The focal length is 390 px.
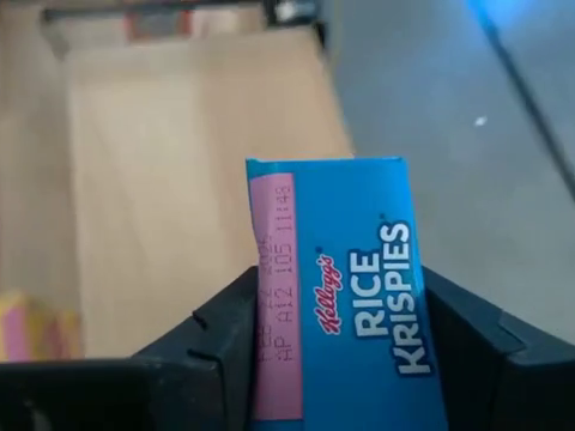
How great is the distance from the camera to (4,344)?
0.797ft

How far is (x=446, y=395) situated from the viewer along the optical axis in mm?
79

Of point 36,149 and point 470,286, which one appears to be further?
point 470,286

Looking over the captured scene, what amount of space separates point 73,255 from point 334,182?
370 millimetres

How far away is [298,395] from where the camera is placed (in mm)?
79

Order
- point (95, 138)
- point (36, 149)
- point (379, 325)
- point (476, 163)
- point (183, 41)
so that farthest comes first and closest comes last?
point (476, 163), point (36, 149), point (183, 41), point (95, 138), point (379, 325)

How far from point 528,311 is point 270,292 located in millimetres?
1527

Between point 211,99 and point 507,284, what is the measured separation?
4.538ft

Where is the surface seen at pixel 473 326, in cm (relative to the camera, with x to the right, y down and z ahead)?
(3.4, 2.0, 6.8)

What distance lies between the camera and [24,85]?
448 mm

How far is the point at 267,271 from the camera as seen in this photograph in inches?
3.43

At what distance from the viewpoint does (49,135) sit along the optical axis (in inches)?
16.91

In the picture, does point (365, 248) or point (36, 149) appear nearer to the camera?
point (365, 248)

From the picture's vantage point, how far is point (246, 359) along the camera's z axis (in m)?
0.077

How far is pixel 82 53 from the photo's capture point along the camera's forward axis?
298 millimetres

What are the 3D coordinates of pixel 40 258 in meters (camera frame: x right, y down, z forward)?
(-0.240, 0.041, 0.382)

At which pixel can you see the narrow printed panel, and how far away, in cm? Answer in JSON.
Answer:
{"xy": [280, 299], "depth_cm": 8.5}

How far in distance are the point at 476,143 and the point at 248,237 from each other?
1550mm
